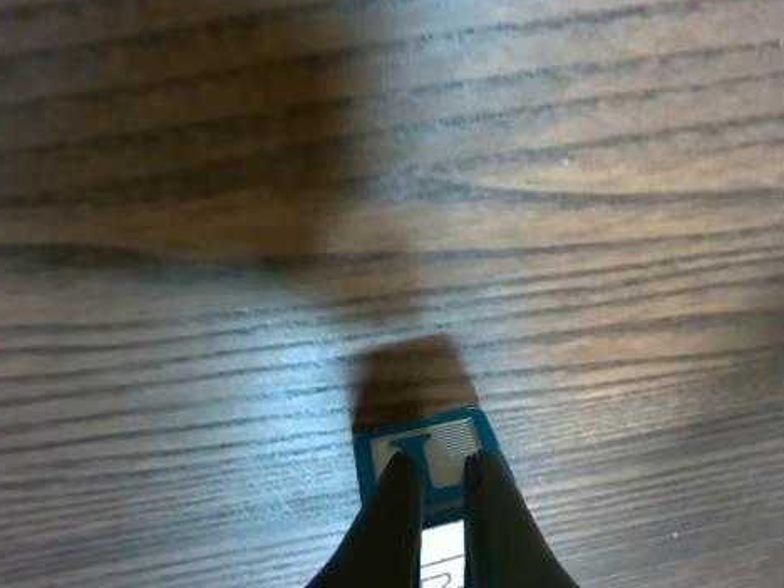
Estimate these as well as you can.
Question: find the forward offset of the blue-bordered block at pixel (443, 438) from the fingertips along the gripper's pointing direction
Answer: The blue-bordered block at pixel (443, 438) is 1.9 cm ahead.

